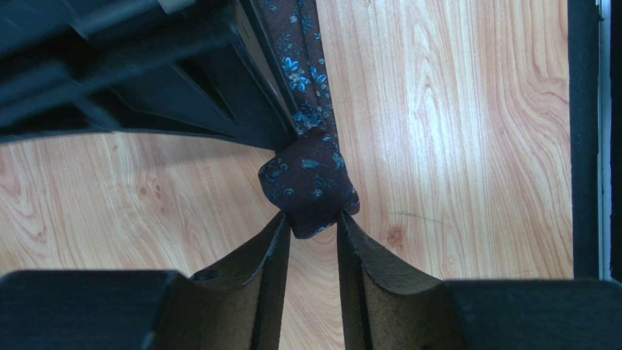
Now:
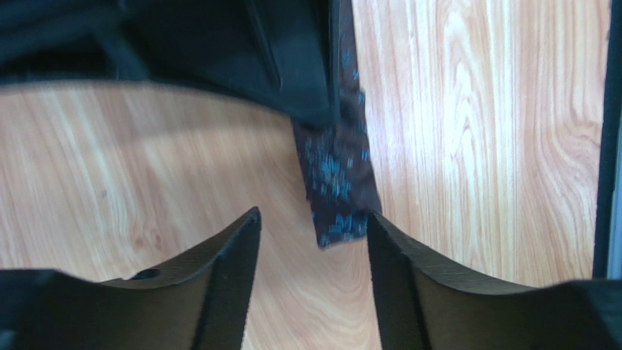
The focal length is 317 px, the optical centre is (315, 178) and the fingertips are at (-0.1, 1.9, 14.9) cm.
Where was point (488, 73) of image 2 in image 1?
[445, 32]
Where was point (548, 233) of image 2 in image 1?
[520, 193]
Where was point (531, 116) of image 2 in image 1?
[492, 74]
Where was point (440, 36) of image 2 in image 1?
[397, 1]
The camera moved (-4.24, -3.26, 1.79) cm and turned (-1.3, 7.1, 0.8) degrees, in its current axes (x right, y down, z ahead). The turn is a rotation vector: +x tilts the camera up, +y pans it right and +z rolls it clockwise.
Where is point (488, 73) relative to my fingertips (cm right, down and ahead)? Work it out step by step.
Same point in image 1: (445, 32)
Lens distortion: small
With the camera's turn undone = (445, 32) rotated by (1.3, -7.1, -0.8) degrees = (400, 28)
Shift in x = 400 - 488 = -88 px
Pixels from centre = 400 - 315 = 85 px
Depth = (focal length * move right - pixels from centre * move ahead) / shift = (317 * (-4.24) - 85 * 1.79) / (-88) = (-1344.08 - 152.15) / (-88) = -1496.23 / (-88) = 17.0 cm
Right of the camera = (x - centre x) * depth / focal length = (488 - 315) * 17.0 / 317 = 9.3 cm
Down from the camera = (y - centre y) * depth / focal length = (73 - 178) * 17.0 / 317 = -5.6 cm
Offset = (right, down, depth) - fingertips = (9.3, -5.6, 17.0) - (-0.1, 1.9, 14.9) = (9.4, -7.5, 2.1) cm
Between the fingers? no
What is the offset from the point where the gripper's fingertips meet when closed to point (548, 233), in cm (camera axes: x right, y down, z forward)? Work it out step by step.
Same point in image 1: (520, 193)
Lens distortion: small
With the camera's turn undone = (520, 193) rotated by (1.3, -7.1, -0.8) degrees = (468, 183)
Shift in x = 468 - 548 = -80 px
Pixels from centre = 468 - 315 = 153 px
Depth = (focal length * move right - pixels from centre * move ahead) / shift = (317 * (-4.24) - 153 * 1.79) / (-80) = (-1344.08 - 273.87) / (-80) = -1617.95 / (-80) = 20.2 cm
Right of the camera: about 15.1 cm
Down from the camera: about 3.6 cm
Offset = (right, down, depth) - fingertips = (15.1, 3.6, 20.2) - (-0.1, 1.9, 14.9) = (15.2, 1.7, 5.3) cm
Between the fingers? no
